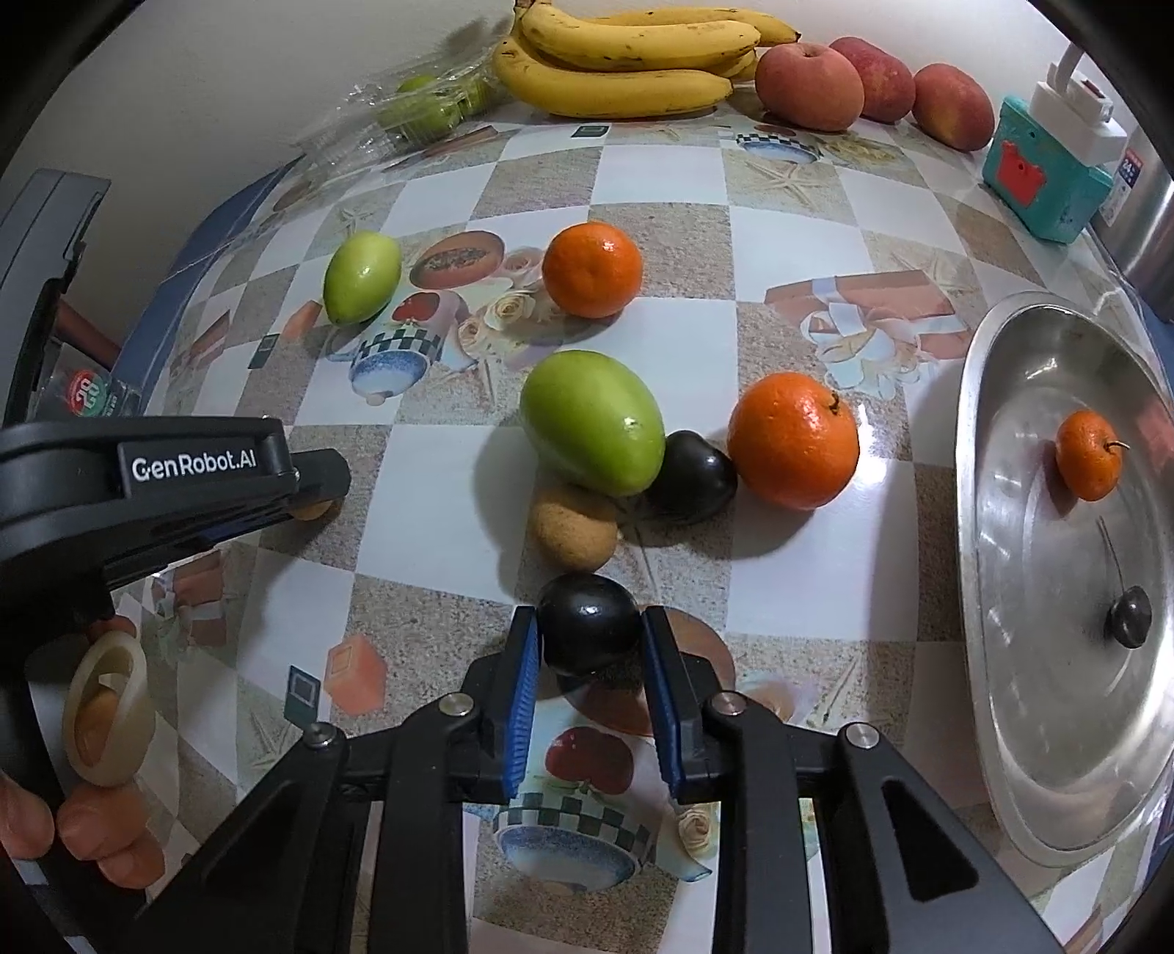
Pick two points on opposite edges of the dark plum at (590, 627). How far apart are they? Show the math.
Actual size ≈ 2.8 cm
Opposite edges: (580, 572), (599, 673)
Size in the image = √((599 - 580)² + (673 - 572)²) = 103 px
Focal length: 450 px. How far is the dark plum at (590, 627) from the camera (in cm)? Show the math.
Distance from the camera = focal length · actual size / size in the image = 450 · 2.8 / 103 = 12.2 cm
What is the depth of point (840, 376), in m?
0.141
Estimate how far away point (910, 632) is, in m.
0.113
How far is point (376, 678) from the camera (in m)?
0.141
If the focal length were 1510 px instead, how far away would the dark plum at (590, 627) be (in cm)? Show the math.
Distance from the camera = focal length · actual size / size in the image = 1510 · 2.8 / 103 = 41.0 cm
